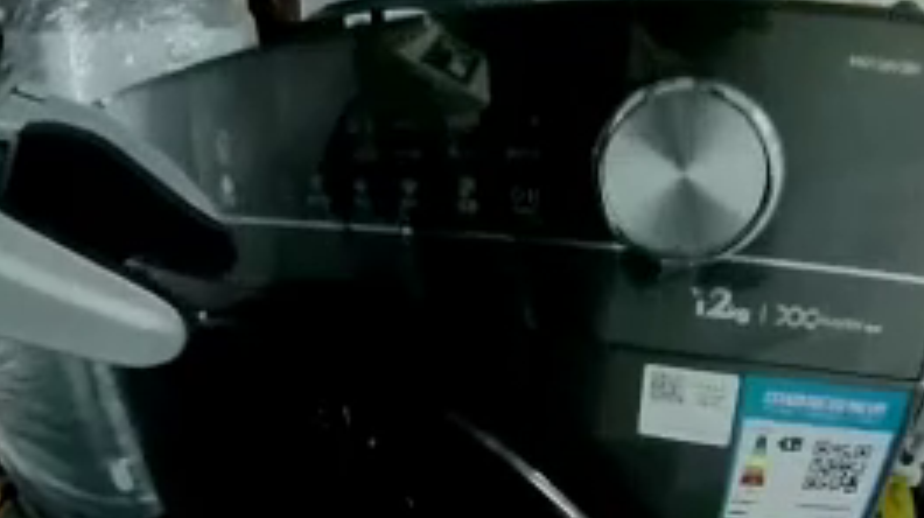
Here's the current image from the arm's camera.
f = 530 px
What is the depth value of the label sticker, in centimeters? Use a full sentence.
Looking through the camera, the label sticker is about 20.8 cm away.
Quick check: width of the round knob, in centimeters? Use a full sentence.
A gripper closing on the round knob needs an opening of about 6.4 cm.
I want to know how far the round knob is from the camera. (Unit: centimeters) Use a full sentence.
The round knob appears at a camera distance of 17.2 cm.
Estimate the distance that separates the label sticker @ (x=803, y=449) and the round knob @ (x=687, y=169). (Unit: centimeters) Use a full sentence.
Taking depth into account, the label sticker and the round knob are 12.8 cm apart.
